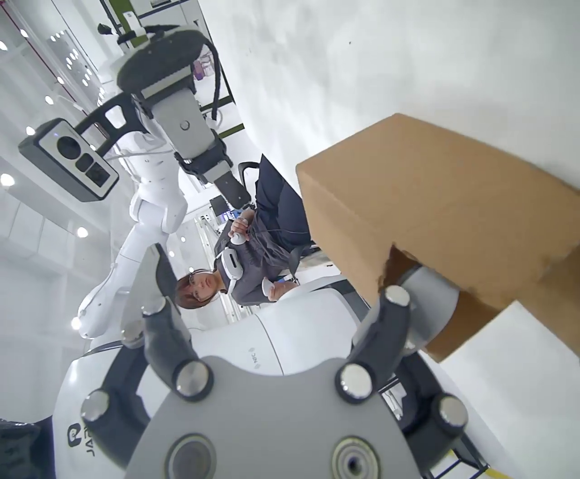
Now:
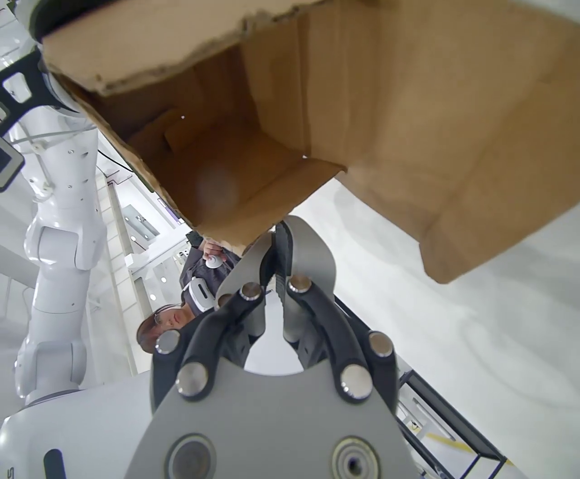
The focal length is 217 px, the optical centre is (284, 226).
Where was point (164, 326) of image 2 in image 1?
[196, 287]
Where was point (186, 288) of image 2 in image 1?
[219, 256]
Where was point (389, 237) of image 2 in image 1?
hidden
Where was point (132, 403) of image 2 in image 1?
hidden
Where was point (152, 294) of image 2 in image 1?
[172, 250]
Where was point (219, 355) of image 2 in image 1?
on the gripper
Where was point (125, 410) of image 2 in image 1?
hidden
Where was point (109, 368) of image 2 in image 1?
hidden
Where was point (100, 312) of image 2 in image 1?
hidden
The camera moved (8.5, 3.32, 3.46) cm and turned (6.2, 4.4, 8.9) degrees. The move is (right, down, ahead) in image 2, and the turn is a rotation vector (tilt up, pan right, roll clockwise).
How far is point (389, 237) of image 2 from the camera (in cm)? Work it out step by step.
Same point in image 1: hidden, so can't triangulate
Depth by eye ≈ 11.0 cm
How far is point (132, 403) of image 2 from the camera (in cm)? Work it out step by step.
Same point in image 1: hidden, so can't triangulate
Depth by eye ≈ 31.6 cm
